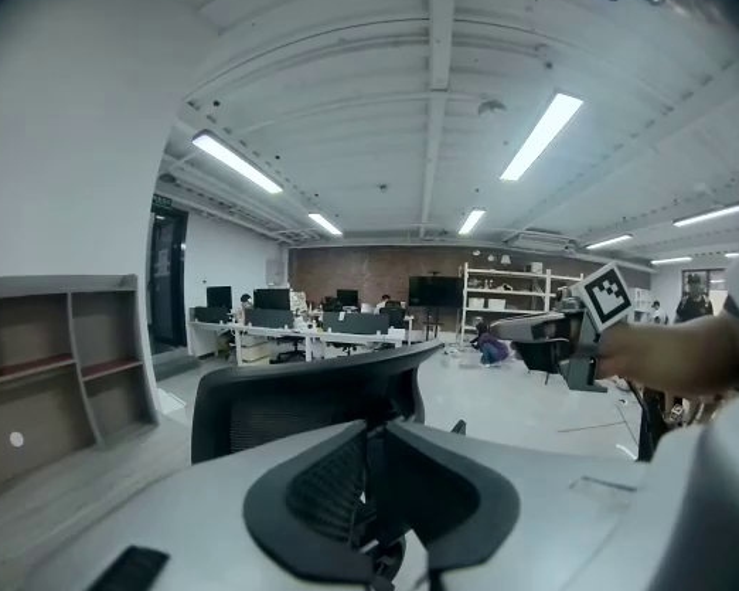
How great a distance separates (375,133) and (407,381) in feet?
8.492

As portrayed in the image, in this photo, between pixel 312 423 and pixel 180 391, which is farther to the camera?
pixel 180 391

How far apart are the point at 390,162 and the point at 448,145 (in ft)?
2.510

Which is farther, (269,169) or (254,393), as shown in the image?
(269,169)

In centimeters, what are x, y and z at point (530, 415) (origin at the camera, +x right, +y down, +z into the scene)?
(178.8, 129.0, 181.5)

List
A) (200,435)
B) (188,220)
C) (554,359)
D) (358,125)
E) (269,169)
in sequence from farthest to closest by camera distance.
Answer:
(188,220), (269,169), (358,125), (554,359), (200,435)

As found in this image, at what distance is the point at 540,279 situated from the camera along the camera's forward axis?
4.269 m

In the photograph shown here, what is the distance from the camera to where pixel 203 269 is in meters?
3.622

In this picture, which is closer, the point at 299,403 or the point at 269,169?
the point at 299,403

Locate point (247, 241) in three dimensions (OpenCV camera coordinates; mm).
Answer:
(-2877, -1317, 4662)

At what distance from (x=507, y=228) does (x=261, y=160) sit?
4.683m

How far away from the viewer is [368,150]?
2397 millimetres

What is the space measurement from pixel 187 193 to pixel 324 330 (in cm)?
332.7

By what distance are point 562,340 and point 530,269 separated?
5.333 m

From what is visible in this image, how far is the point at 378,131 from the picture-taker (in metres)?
2.037

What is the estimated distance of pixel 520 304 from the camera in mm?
4390

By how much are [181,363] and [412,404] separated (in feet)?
13.615

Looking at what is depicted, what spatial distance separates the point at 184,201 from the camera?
283.4 centimetres

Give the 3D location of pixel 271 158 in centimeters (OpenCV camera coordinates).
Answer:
(-125.5, -180.0, 243.0)

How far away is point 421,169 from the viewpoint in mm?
2707

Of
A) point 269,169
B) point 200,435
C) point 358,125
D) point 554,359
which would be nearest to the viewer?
point 200,435

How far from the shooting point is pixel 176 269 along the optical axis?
314.7 centimetres

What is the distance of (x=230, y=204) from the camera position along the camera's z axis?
365.8 cm
